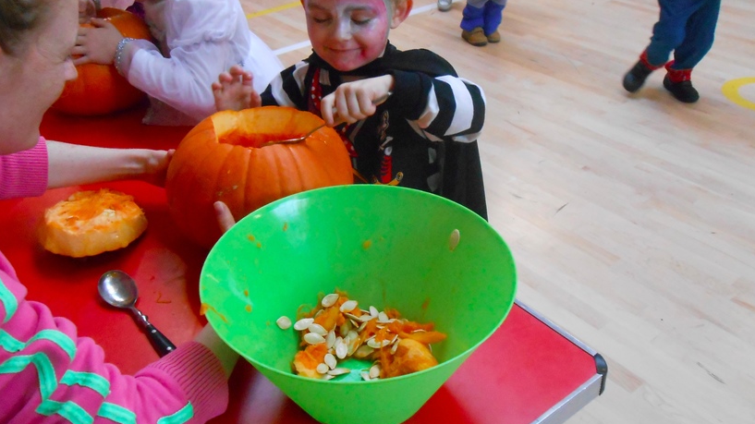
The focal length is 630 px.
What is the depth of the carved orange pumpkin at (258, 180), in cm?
87.8
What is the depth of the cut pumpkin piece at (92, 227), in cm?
85.8
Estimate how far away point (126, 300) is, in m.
0.784
